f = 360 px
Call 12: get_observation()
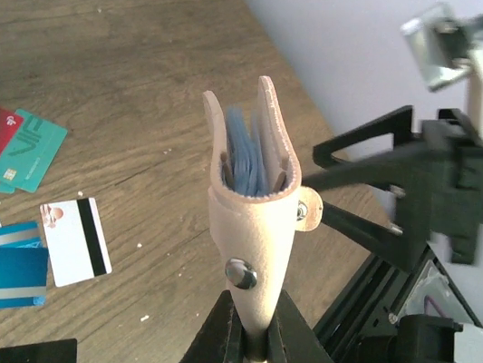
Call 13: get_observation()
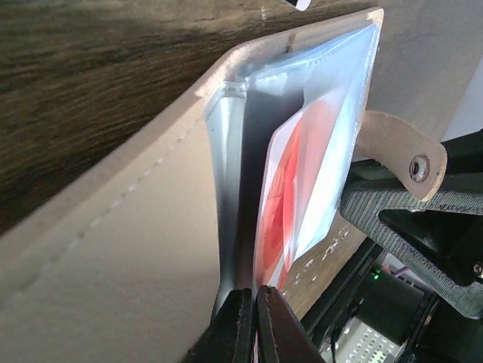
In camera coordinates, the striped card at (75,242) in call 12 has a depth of 371 millimeters.
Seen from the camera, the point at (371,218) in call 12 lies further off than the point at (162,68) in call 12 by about 126 millimeters.
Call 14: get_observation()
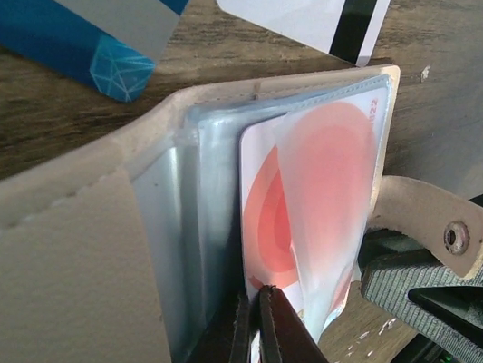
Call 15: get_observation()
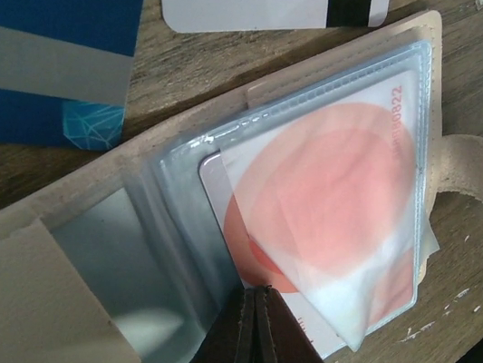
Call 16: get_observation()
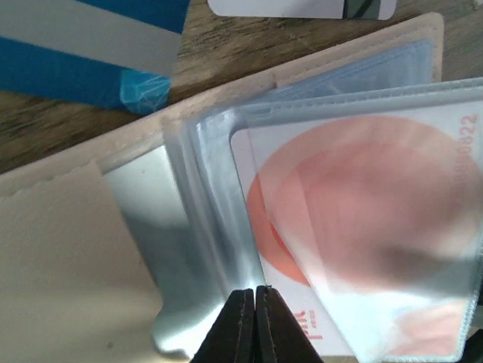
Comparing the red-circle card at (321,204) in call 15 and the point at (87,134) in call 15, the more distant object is the red-circle card at (321,204) in call 15.
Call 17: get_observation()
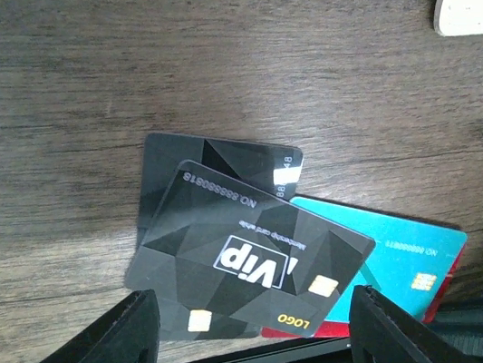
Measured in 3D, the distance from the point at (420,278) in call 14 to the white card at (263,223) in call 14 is 69 millimeters.
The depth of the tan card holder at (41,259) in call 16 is 67 millimeters.
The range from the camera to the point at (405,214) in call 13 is 156 millimeters.
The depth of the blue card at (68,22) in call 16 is 61 millimeters.
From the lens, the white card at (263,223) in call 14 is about 79 millimeters away.
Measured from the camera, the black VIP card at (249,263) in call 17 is 138 millimeters away.
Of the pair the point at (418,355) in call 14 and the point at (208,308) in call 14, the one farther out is the point at (418,355) in call 14.
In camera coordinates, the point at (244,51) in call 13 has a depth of 72 millimeters.
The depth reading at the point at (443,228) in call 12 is 171 millimeters.
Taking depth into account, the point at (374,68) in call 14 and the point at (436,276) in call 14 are 69 millimeters apart.
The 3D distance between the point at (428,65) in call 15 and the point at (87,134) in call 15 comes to 79 millimeters.
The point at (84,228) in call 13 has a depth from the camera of 58 millimeters.
